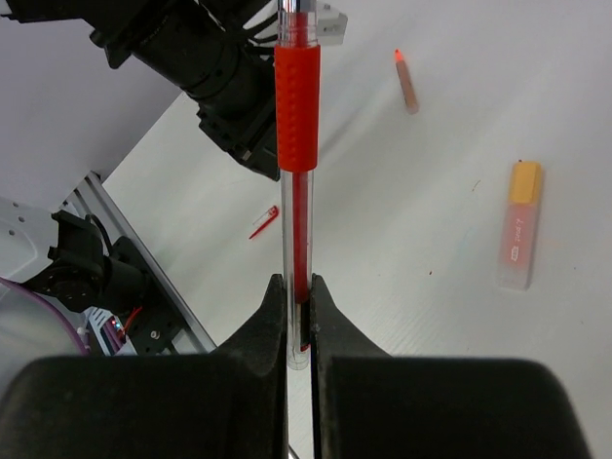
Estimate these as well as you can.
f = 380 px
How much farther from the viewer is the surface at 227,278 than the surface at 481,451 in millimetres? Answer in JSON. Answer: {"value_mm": 426}
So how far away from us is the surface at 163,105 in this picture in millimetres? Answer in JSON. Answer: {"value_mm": 719}
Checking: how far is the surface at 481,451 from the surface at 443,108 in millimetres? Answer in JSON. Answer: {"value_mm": 438}
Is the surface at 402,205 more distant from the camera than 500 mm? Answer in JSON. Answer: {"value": false}
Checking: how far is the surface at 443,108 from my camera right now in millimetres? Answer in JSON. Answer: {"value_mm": 418}
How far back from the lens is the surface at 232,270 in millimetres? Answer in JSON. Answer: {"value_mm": 457}
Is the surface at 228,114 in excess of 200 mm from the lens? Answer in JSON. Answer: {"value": true}
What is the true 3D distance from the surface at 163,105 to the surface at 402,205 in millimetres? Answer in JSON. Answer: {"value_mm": 536}
